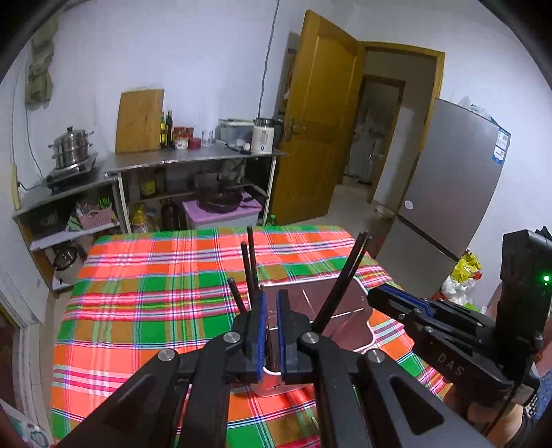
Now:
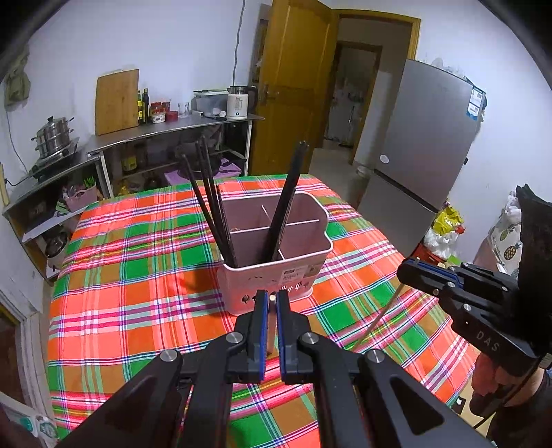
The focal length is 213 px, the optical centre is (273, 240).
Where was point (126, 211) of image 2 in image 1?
[140, 255]
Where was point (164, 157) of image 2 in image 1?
[183, 185]
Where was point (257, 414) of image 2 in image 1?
out of view
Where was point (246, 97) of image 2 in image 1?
[272, 131]
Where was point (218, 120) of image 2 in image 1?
[242, 153]
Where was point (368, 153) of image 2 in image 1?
[388, 192]
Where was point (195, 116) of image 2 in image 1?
[218, 146]
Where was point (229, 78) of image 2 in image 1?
[255, 108]
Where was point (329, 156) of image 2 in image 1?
[349, 194]
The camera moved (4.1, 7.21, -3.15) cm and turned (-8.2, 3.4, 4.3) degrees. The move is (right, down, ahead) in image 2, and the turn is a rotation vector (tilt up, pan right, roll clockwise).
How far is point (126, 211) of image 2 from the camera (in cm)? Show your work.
Same point in image 1: (140, 255)
Lens distortion: too large to triangulate
Depth ≈ 44.0 cm
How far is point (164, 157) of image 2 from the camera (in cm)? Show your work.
Same point in image 1: (183, 185)
Lens distortion: too large to triangulate
Depth ≈ 134.5 cm
